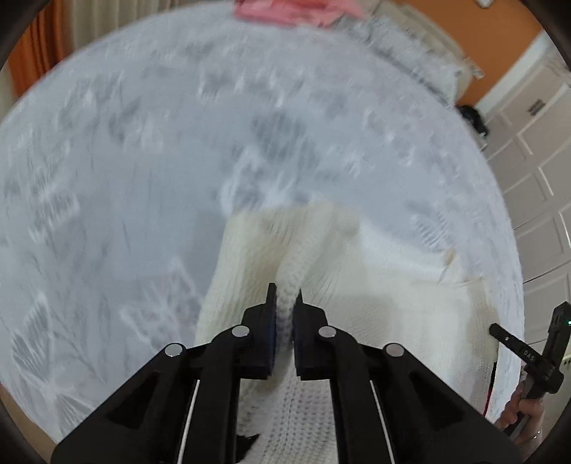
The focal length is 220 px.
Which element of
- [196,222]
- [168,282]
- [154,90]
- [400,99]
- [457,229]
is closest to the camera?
[168,282]

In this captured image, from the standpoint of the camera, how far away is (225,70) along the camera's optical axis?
0.292m

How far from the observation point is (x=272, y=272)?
172 mm

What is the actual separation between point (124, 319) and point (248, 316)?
11.9cm

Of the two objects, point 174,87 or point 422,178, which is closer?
point 174,87

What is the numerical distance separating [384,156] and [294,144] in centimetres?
16.2

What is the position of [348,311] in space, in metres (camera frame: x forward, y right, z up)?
(0.181, 0.057, -0.071)

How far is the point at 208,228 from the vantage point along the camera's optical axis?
0.599ft

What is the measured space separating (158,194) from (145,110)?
14.0 centimetres

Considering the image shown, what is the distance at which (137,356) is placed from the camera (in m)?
0.121

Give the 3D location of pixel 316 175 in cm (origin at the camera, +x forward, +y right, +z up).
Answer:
(24.9, 3.7, 6.6)

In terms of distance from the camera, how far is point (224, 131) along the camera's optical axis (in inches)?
9.16

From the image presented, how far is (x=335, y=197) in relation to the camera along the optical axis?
24.3cm

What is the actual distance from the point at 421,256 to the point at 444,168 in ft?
1.058

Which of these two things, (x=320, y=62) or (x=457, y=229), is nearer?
(x=457, y=229)

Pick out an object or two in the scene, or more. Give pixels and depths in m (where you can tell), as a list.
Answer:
- cream-white knit garment [357,292]: 0.191 m
- pink cloth [285,11]
- pale patterned bedspread [142,178]: 0.178 m

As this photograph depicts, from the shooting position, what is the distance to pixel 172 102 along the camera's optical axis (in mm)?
227

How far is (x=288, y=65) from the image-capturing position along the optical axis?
369 millimetres
